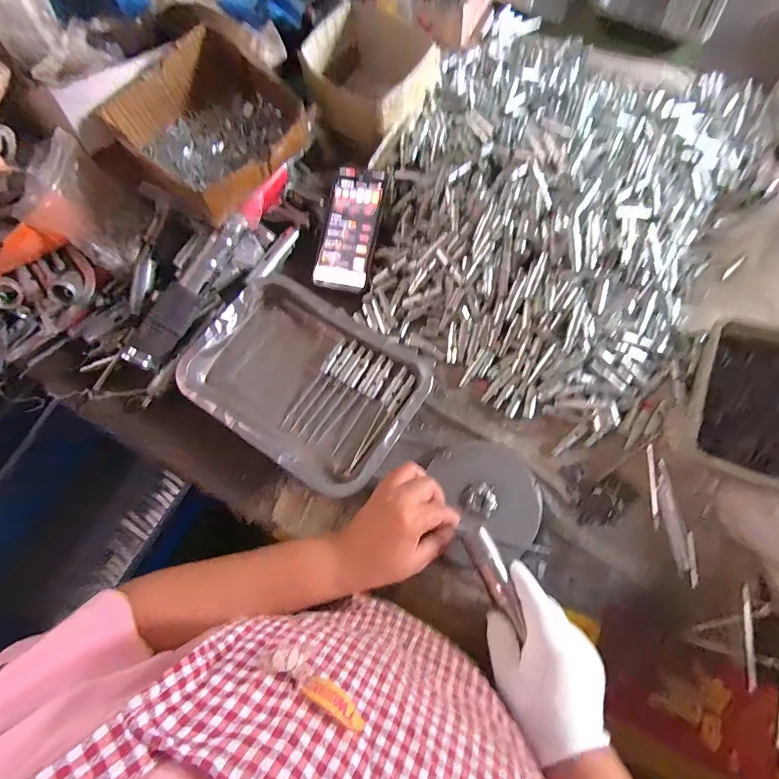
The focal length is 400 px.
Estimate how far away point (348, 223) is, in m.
0.507
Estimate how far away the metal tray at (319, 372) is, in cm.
45.6
